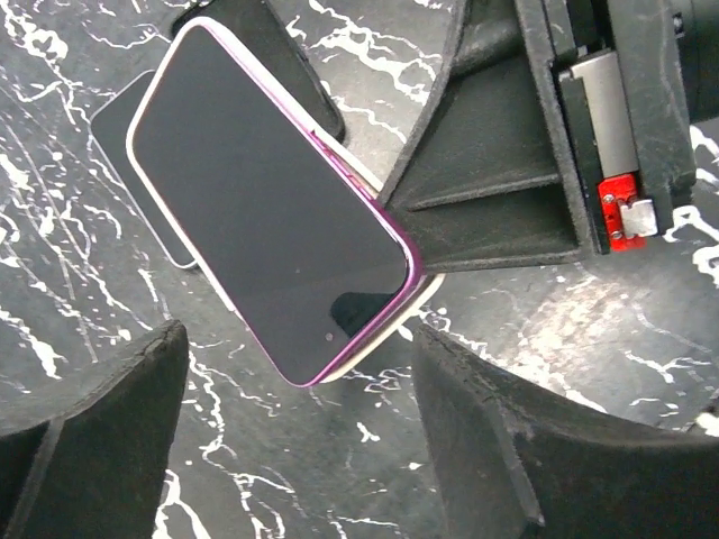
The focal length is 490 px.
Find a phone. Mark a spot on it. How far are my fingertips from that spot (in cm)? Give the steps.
Where the fingertips would meet: pixel (298, 332), depth ~ 14.9 cm
Phone: pixel (302, 253), depth ~ 17.9 cm
Ahead = object depth - fingertip depth = 17.9 - 14.9 = 3.0 cm
Right of the fingertips ~ 0.1 cm
Down from the fingertips ~ -2.5 cm
Total distance = sqrt(ahead**2 + right**2 + down**2) = sqrt(3.0**2 + 0.1**2 + (-2.5)**2) = 3.9 cm
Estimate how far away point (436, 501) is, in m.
0.297
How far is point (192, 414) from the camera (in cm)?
33.4
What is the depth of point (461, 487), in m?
0.103
